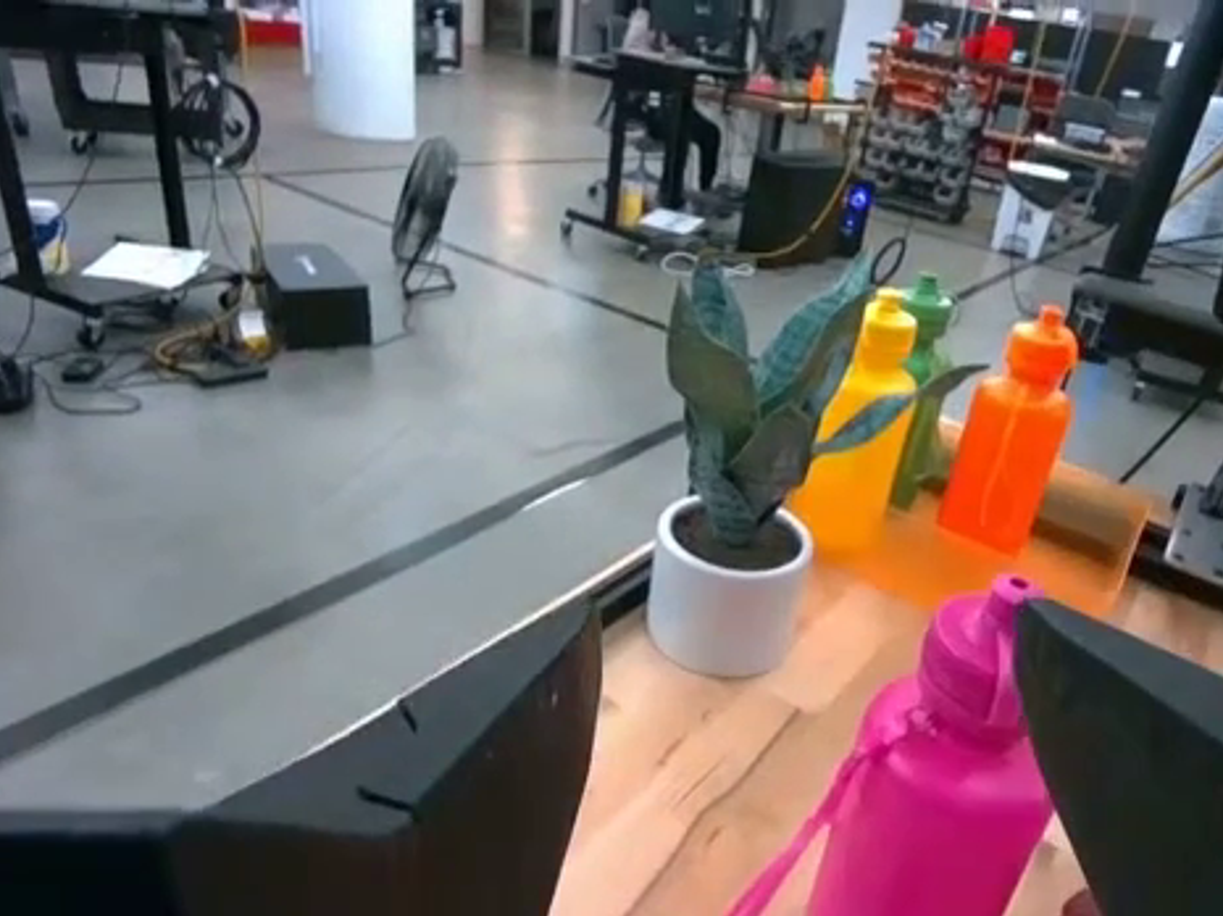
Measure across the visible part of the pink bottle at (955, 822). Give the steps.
True span ≈ 6.9 cm
Edge pixels: (854, 753), (1023, 868)
Span in the image = √((1023 − 854)² + (868 − 753)²) = 204 px
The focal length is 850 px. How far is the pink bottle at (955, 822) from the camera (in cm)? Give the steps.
Distance from the camera = focal length × true span ÷ span in the image = 850 × 6.9 ÷ 204 = 28.8 cm
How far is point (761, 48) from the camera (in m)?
4.87
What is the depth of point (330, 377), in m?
2.75
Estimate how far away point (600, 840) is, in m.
0.40
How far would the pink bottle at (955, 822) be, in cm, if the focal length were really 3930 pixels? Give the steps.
Distance from the camera = focal length × true span ÷ span in the image = 3930 × 6.9 ÷ 204 = 132.9 cm
